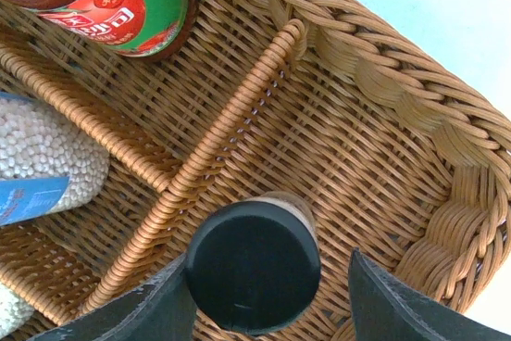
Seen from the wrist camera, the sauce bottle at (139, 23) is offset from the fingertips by 0.056 metres left.
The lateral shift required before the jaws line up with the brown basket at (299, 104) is 0.014 metres right.
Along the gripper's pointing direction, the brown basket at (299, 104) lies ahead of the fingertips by 0.100 metres.
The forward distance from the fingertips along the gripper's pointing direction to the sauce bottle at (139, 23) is 0.087 metres.
